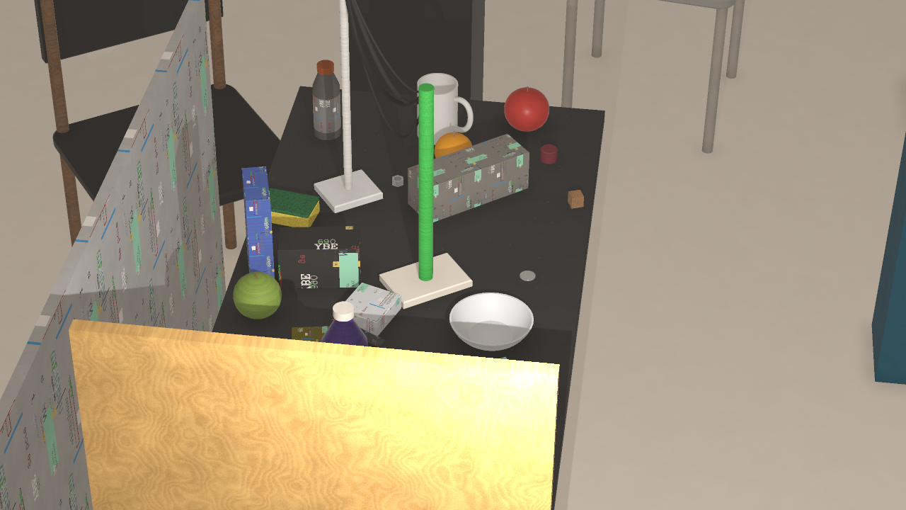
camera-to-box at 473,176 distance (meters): 3.35
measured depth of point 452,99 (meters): 3.50
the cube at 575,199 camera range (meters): 3.38
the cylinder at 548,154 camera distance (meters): 3.49
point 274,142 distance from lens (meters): 4.41
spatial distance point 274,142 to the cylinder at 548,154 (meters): 1.09
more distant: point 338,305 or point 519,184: point 519,184
